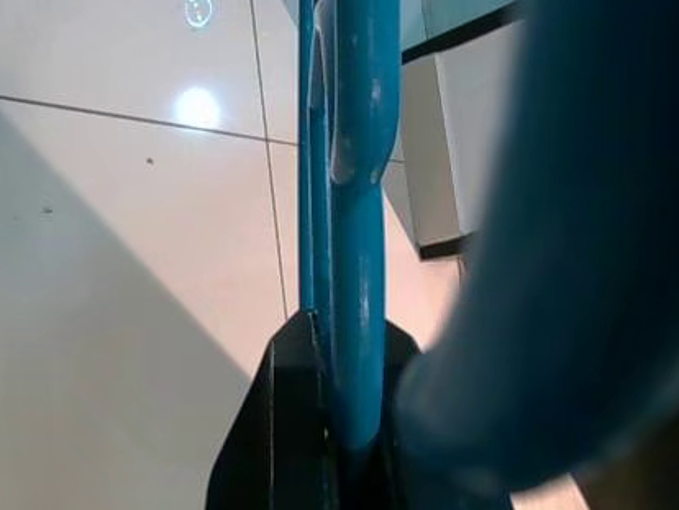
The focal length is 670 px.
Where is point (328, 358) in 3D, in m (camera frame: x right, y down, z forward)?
(-0.001, 0.012, 0.080)

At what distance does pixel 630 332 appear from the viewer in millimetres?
70

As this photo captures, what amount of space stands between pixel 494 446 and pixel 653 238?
0.026 meters

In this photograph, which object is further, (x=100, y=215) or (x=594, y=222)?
(x=100, y=215)

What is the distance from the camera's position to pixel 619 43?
62mm

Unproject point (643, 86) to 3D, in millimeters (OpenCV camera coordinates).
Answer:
(27, -15, 62)

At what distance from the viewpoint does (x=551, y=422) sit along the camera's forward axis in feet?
0.240

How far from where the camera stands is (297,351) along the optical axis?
8.2 cm

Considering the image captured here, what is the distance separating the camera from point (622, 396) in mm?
72

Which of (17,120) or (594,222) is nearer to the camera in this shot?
(594,222)

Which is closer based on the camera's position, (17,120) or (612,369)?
(612,369)

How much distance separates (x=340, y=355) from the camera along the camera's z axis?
7.3 cm

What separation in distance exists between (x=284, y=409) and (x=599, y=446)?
33mm

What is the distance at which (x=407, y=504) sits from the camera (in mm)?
68

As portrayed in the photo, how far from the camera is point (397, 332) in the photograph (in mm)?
84

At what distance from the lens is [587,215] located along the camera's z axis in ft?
0.221

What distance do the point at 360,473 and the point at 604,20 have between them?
0.051m

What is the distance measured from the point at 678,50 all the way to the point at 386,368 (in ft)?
0.140

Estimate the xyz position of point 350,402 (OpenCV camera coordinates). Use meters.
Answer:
(0.001, 0.016, 0.073)
